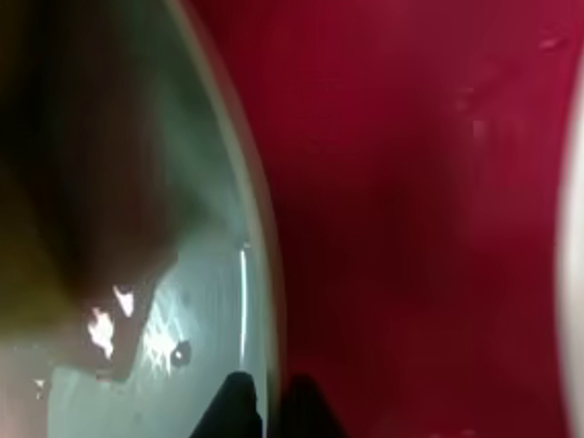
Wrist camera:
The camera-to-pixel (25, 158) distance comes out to 109 mm.
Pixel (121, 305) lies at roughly 119 mm from the camera.
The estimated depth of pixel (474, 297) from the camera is 95 mm.
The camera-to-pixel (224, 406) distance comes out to 82 mm.
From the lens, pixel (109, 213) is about 116 mm away.
